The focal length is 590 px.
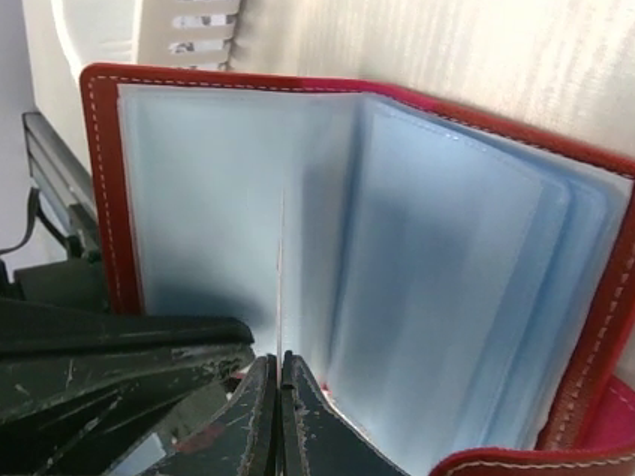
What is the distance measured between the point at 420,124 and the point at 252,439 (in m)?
0.087

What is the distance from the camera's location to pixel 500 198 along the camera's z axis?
0.415 feet

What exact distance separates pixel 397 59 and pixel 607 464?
0.342 feet

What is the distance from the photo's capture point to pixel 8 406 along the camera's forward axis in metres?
0.139

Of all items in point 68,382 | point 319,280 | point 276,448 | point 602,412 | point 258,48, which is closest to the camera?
point 276,448

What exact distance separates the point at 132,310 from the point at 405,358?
89 mm

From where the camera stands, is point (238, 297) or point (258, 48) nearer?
point (238, 297)

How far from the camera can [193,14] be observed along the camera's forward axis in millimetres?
197

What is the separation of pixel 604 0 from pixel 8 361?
0.509ft

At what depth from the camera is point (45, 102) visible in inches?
20.80

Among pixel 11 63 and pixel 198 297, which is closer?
pixel 198 297

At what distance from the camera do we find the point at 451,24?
0.450ft

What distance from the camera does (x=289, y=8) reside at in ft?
0.618

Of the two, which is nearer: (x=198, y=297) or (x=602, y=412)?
(x=602, y=412)

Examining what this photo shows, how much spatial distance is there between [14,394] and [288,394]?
0.077 metres

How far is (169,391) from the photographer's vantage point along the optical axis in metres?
0.176

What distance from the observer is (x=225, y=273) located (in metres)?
0.174

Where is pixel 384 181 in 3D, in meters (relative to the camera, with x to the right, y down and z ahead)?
(0.017, -0.014, 0.156)

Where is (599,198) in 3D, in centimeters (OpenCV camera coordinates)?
(5.1, -0.7, 10.9)

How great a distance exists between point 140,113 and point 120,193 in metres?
0.025

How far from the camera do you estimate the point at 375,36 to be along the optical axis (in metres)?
0.159

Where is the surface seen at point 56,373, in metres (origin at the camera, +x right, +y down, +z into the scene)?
(-0.069, 0.036, 0.149)

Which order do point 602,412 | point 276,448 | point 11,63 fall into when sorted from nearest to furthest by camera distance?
point 276,448, point 602,412, point 11,63
